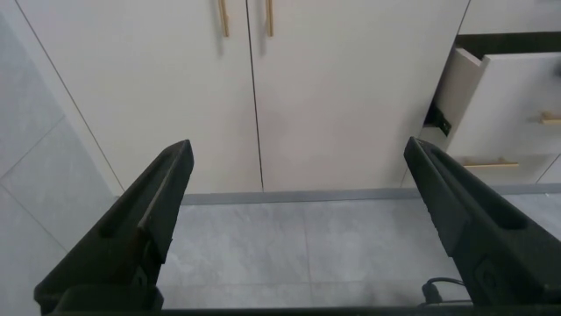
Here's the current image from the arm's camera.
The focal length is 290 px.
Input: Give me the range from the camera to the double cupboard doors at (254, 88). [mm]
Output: 603 millimeters
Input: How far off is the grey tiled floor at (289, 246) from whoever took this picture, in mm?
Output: 850 millimeters
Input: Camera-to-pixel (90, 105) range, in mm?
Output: 613 millimeters
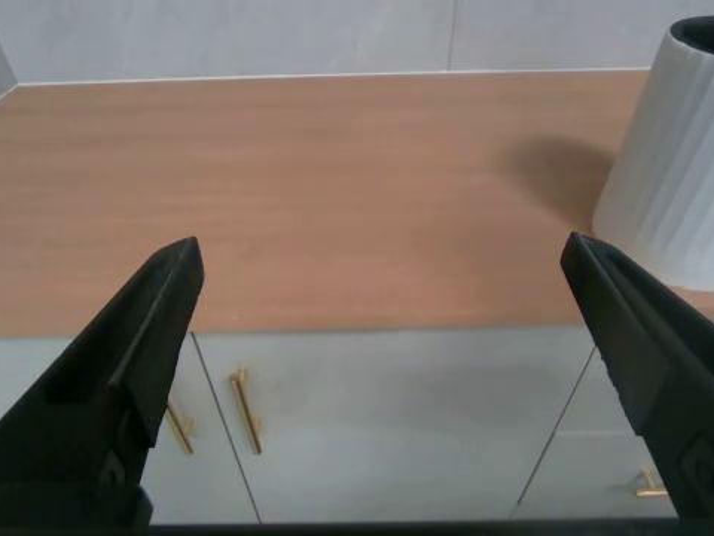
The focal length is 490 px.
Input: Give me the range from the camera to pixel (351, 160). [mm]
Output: 635 millimeters
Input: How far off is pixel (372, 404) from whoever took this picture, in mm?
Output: 524 millimeters
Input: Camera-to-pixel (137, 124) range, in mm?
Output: 721 millimeters
